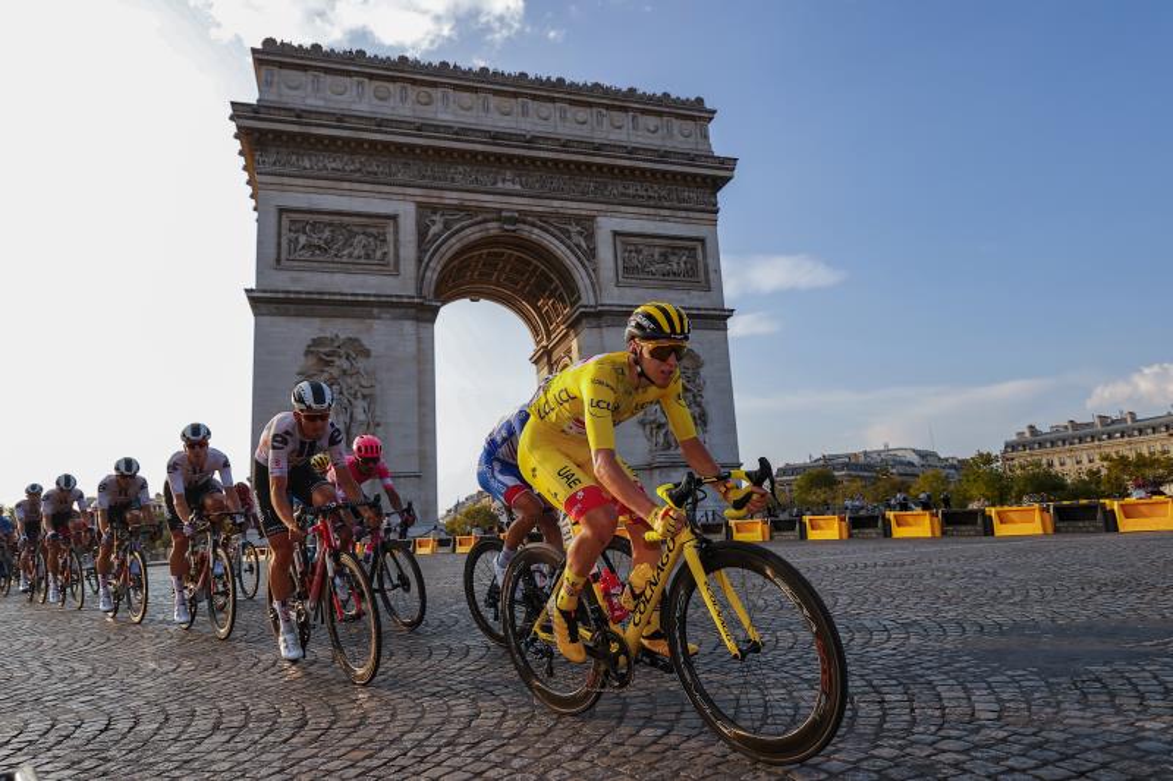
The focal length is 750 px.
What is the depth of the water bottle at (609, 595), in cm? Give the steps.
Opposite edges: (601, 569), (622, 622)
True span: about 24.7 cm
Apparent span = sqrt((622 - 601)^2 + (622 - 569)^2) = 57 px
Distance from the camera = focal length * true span / apparent span = 750 * 24.7 / 57 = 325.0 cm
